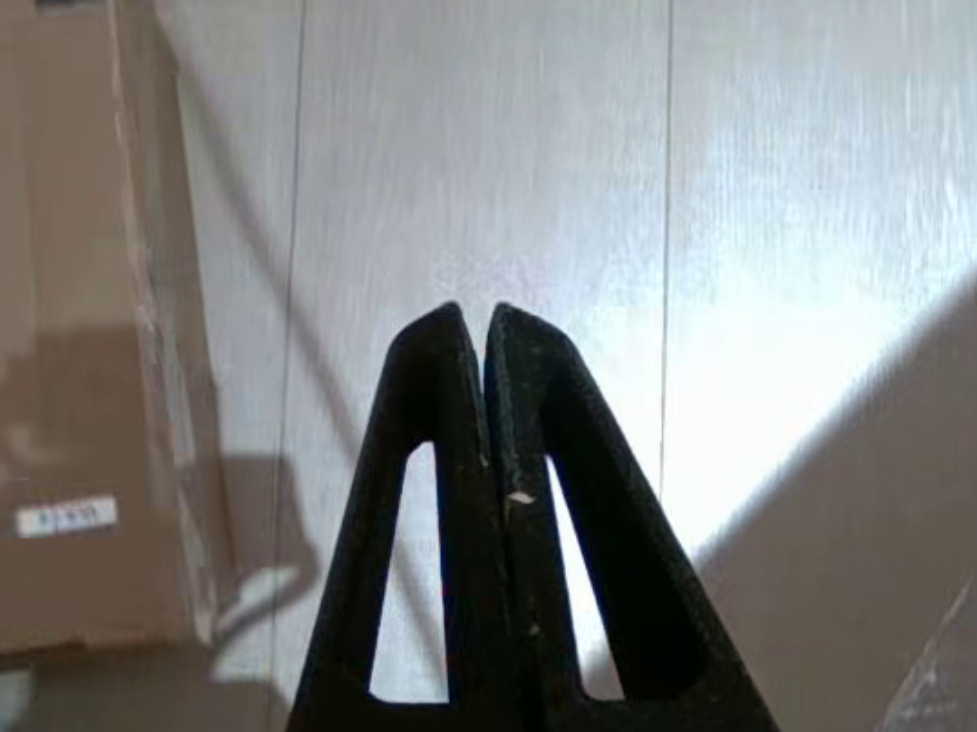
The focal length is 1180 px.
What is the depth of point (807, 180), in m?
0.61
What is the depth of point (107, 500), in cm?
46.7
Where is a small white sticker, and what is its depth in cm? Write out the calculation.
Position in the image: (66, 517)
Edge pixels: (17, 524), (116, 509)
Size in pixels = √((116 - 17)² + (524 - 509)²) = 100 px
Real size ≈ 4.0 cm
Depth = focal length × real size / size in pixels = 1180 × 4.0 / 100 = 47.2 cm
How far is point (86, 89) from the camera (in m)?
0.50
